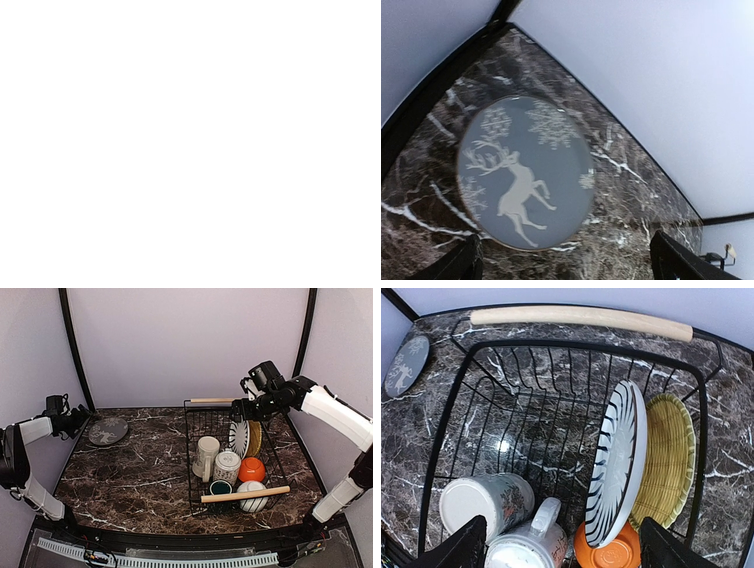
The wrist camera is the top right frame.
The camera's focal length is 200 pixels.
the grey deer plate near x=523, y=172 distance along gripper axis (centimeters)	16
left or right the grey deer plate near x=523, y=172	left
